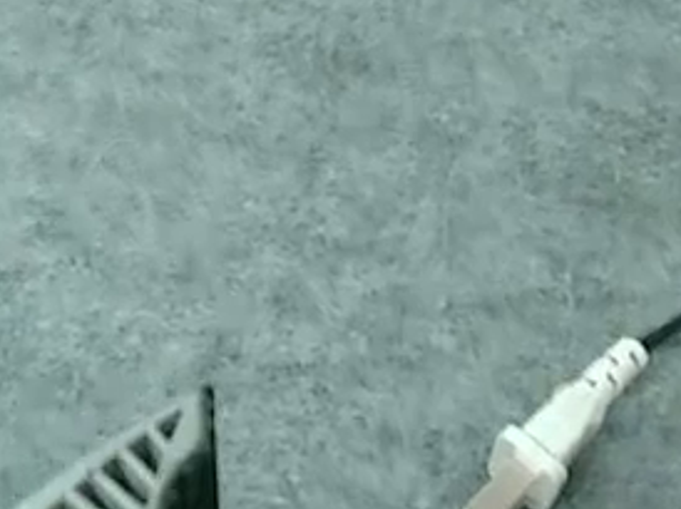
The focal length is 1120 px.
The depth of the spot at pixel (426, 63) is 0.29 m.
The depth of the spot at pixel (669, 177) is 0.27 m.
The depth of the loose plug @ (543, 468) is 0.22 m.
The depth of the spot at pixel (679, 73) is 0.29 m.
